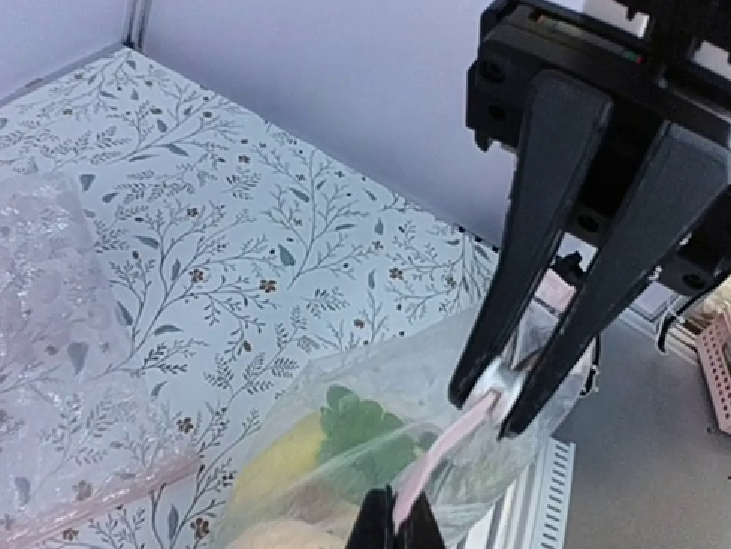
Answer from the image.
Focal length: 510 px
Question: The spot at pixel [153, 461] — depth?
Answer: about 37.0 centimeters

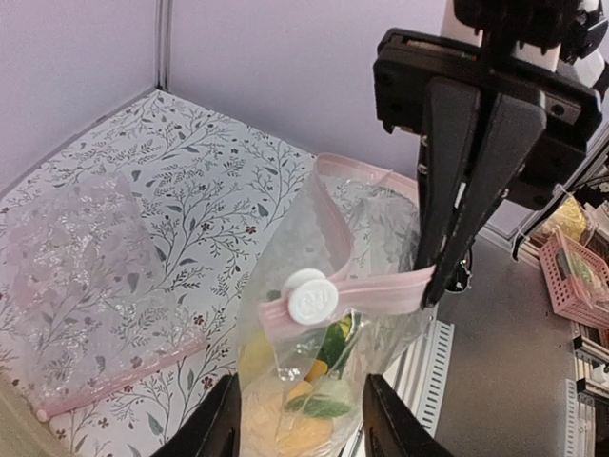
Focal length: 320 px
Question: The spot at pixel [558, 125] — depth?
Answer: about 10.3 centimeters

